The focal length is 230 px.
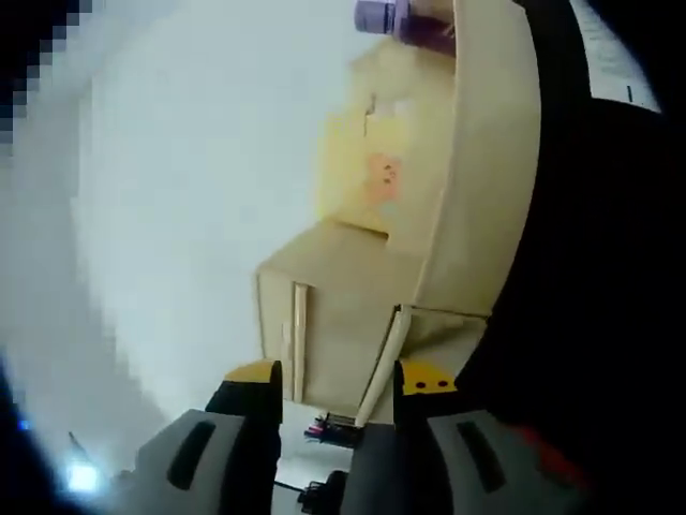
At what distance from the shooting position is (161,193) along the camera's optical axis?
1.166 ft

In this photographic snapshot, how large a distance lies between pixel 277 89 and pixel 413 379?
0.372 meters

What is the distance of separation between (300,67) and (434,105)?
0.243 m

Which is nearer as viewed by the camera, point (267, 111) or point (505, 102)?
point (505, 102)

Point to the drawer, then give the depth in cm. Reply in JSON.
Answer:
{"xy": [345, 341], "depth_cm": 13.9}

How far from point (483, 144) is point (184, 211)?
18.30 inches

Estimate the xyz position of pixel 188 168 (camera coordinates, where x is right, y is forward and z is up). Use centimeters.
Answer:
(-28.0, 32.7, 16.1)

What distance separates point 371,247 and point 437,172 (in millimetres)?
79

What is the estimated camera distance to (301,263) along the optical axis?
0.144m

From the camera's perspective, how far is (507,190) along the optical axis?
8.6cm

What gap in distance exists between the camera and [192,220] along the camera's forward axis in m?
0.365

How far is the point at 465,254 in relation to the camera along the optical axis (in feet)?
0.337

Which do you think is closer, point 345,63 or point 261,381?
point 261,381

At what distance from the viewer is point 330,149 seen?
213mm

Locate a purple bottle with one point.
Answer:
[377,15]

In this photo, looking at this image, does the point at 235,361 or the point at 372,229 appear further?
the point at 235,361

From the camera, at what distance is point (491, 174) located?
85 millimetres

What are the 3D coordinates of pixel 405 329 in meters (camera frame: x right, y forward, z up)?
(0.039, 0.126, -0.043)

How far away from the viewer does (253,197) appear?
332 millimetres
